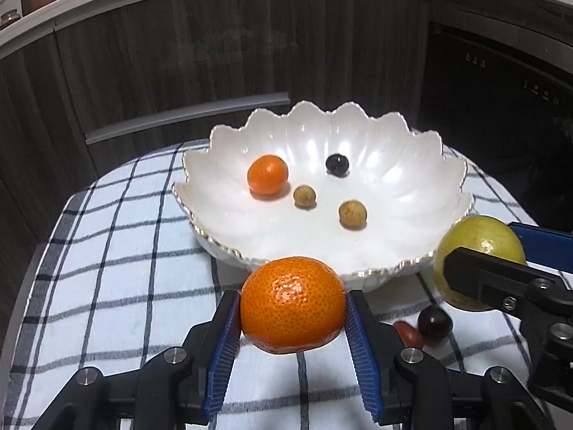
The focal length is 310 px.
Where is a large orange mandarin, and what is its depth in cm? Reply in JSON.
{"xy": [293, 310], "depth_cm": 10.4}
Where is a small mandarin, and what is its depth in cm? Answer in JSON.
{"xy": [268, 175], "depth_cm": 31.8}
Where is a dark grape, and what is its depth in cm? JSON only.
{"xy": [336, 164], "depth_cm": 35.2}
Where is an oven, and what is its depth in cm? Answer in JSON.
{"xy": [520, 99], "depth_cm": 46.1}
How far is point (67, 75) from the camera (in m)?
0.558
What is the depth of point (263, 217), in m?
0.313
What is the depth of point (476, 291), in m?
0.103
